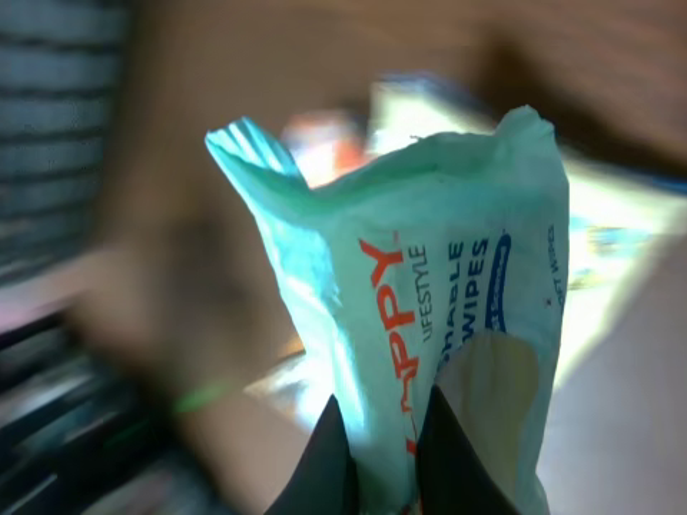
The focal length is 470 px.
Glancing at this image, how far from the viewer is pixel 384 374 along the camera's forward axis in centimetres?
7.2

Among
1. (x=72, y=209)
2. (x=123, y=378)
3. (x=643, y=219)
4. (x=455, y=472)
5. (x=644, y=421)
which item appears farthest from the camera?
(x=123, y=378)

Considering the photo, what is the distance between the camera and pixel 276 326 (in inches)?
13.59

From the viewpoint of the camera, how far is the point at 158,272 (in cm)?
42.8

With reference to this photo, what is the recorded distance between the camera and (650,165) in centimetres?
18.8

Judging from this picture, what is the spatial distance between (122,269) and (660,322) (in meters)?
0.446

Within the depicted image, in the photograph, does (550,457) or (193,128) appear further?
(193,128)

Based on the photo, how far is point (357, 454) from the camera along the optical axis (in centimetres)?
6.8

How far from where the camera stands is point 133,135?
0.413 meters

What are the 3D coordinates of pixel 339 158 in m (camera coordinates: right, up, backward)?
(-0.002, 0.056, -0.261)

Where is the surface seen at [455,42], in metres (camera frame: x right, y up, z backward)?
(0.057, 0.109, -0.230)

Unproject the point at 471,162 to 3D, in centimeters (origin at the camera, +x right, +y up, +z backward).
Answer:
(2.8, 2.1, -10.0)

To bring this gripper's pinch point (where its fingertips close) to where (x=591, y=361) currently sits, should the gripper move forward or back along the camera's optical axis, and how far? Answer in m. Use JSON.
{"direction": "forward", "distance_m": 0.120}

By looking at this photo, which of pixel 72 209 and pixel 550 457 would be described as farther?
pixel 72 209

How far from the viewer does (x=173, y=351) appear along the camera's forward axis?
0.434m

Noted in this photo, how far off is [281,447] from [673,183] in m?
0.314

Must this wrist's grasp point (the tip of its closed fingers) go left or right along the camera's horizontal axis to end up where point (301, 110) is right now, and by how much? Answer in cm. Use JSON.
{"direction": "left", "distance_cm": 3.2}

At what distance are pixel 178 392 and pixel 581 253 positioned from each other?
1.247 ft

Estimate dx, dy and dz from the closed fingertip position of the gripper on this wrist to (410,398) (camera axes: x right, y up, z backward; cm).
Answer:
(0.4, 1.2, 2.3)

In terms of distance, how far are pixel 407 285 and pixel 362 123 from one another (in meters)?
0.212

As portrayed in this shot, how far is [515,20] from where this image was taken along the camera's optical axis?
8.30 inches

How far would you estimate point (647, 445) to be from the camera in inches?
8.08

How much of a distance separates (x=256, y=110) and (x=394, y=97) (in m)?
0.109

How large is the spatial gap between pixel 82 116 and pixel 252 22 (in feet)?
0.567

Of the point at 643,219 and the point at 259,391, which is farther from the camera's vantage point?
the point at 259,391

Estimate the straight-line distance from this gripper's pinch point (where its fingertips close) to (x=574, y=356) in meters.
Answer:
0.160

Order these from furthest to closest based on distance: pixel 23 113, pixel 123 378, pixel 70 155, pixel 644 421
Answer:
pixel 123 378, pixel 70 155, pixel 23 113, pixel 644 421
